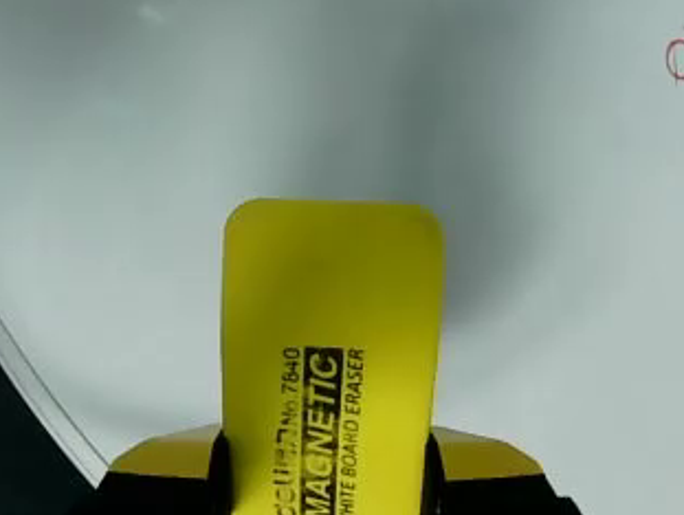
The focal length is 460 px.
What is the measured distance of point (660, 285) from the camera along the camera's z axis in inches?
6.86

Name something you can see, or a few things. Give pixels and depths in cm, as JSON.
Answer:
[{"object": "eraser", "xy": [326, 377], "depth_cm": 9.2}]

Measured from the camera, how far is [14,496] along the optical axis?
186 mm

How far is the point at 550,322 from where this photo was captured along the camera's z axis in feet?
0.579

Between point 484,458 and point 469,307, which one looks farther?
point 469,307

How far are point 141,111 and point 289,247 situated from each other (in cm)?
13.1

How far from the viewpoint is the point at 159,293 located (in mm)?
182

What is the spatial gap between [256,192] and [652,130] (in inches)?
7.11

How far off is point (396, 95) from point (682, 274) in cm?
15.6

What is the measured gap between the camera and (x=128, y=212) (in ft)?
0.596

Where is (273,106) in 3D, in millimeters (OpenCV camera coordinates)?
(-27, -61, 179)

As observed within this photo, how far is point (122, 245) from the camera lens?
0.597 ft

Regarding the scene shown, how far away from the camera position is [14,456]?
0.186 m

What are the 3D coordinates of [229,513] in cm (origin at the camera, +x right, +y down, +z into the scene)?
(-2.4, 5.7, 9.0)

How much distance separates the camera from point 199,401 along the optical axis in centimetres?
18.2

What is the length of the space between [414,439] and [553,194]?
0.127m

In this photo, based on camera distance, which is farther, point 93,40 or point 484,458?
point 93,40
